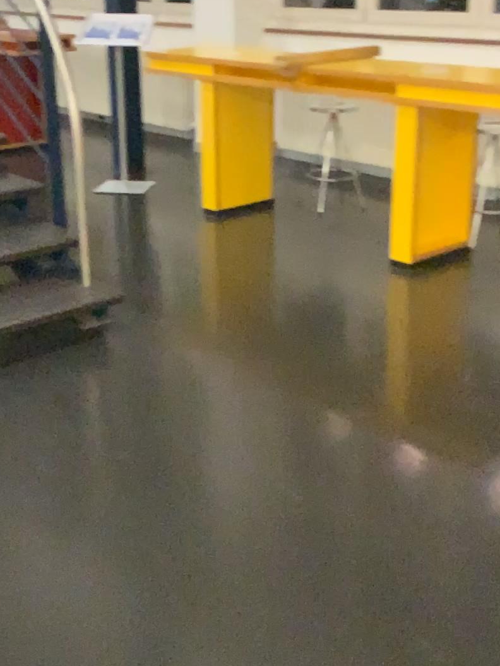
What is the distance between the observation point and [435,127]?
456cm

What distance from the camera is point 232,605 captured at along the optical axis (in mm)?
2305

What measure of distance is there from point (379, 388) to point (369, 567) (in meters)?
1.03

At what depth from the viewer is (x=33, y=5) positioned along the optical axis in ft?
12.4

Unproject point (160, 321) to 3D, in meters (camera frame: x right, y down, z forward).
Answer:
(-0.35, -0.04, 3.97)

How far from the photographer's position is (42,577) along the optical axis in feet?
7.91

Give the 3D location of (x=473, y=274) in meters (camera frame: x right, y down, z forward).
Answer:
(0.99, -0.26, 4.47)

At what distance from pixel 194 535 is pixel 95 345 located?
137cm

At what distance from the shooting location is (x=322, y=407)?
3.26 m

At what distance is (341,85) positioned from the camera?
15.2 feet

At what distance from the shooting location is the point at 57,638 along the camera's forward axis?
7.23 feet

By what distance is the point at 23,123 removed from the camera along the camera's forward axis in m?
4.33

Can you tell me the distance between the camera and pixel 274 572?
7.94ft

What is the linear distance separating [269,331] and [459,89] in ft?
4.47

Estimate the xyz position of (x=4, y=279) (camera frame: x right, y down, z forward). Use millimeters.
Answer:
(-985, -215, 3983)
